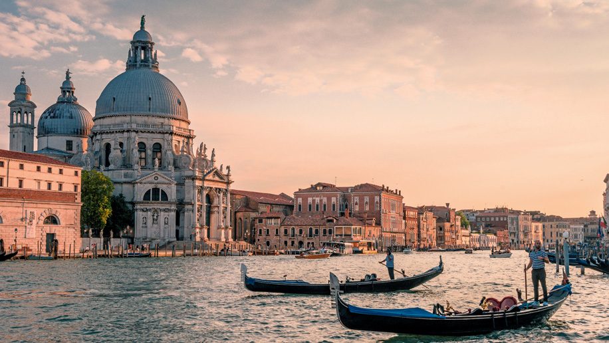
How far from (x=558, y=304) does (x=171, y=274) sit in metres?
23.0

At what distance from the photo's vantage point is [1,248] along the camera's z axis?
1858 inches

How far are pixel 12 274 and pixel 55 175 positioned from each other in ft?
70.2

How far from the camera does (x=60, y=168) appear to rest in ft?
180

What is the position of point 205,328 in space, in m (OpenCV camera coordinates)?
(-2.51, 3.98, 18.14)

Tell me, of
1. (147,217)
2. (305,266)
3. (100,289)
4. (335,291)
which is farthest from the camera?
(147,217)

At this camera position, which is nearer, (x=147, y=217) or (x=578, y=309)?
(x=578, y=309)

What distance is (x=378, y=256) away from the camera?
71.1 meters

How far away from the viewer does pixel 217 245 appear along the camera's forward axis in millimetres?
67500

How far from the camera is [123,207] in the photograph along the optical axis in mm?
69938

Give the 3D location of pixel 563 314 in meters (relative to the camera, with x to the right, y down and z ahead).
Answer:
(7.51, 4.14, 20.72)

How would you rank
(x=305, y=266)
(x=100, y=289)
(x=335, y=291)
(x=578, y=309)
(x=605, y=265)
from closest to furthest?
(x=335, y=291), (x=578, y=309), (x=100, y=289), (x=605, y=265), (x=305, y=266)

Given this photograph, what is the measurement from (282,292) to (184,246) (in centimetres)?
3833

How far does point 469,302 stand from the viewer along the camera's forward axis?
77.7 feet

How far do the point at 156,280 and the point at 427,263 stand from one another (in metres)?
28.6

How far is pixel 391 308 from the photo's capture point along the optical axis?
70.5 feet

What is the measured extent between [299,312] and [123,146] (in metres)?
58.8

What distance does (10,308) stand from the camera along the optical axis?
21.1 m

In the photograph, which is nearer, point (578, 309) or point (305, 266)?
point (578, 309)

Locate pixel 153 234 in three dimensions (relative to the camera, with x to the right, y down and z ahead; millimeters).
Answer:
(-15130, 6379, 71750)

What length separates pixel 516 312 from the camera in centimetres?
1675

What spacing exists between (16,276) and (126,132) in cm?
4498

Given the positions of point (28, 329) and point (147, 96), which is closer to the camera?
point (28, 329)
